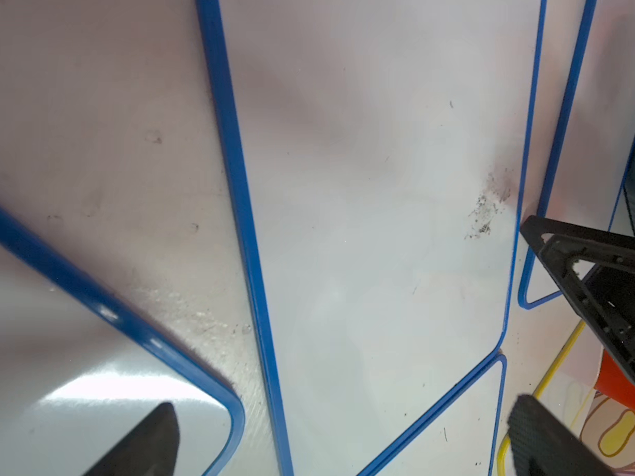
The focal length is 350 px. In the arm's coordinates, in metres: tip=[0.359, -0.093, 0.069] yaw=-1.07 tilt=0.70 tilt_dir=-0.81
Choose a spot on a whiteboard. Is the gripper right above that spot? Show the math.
Whiteboard: pixel (372, 61)
Where the gripper would land: (242, 328)
Gap right in the image: about 0.066 m
Gap up in the image: about 0.095 m
Image right, in the arm's axes = (cos(yaw), sin(yaw)) = (cos(-1.07), sin(-1.07)) = (0.480, -0.877)
Image up, in the arm's axes = (-sin(yaw), cos(yaw)) = (0.877, 0.480)
Move = gap right * image right + gap up * image up = 0.066 * (0.480, -0.877) + 0.095 * (0.877, 0.480) = (0.115, -0.012) m
Goal = tip + move = (0.359, -0.093) + (0.115, -0.012) = (0.474, -0.105) m
Length of the move = sqrt(0.115^2 + (-0.012)^2) = 0.116 m
Lined up (within 0.02 m)? 0.116 >= 0.02, so no
